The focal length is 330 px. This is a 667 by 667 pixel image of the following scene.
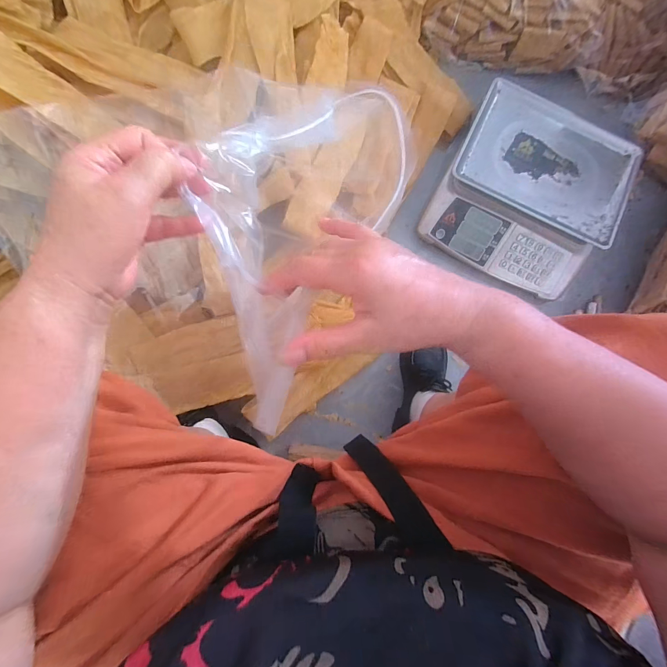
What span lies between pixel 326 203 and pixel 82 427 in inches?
21.10

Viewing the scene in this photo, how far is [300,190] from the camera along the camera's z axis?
58.9 cm

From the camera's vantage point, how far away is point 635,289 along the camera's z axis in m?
0.728

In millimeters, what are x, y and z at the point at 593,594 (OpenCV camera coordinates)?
(204, 205, 258)

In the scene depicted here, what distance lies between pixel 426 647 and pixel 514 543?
171 millimetres

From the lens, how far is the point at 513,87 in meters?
0.678

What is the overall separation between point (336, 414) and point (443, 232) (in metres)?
0.442

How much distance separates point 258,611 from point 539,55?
107.6 cm

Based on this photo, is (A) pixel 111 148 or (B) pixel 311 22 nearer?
(A) pixel 111 148

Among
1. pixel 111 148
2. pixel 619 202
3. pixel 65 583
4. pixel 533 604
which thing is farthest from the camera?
pixel 619 202

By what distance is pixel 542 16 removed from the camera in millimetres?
666

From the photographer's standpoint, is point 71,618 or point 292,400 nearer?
point 71,618

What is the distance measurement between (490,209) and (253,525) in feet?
2.243

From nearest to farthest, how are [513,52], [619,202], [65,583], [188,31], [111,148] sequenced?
[111,148], [65,583], [188,31], [619,202], [513,52]

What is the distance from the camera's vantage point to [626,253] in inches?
30.58

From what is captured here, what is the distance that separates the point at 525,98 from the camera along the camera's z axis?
0.677m

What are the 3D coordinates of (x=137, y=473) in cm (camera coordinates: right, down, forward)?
(-16.8, 12.0, 28.1)

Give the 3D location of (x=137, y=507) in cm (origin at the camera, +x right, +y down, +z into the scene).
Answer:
(-16.4, 14.6, 27.5)

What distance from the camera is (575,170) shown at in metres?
0.669

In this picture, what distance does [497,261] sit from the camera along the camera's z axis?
2.289 ft

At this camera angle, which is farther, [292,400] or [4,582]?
[292,400]

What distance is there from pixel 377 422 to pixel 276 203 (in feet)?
1.516

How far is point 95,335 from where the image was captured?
8.63 inches
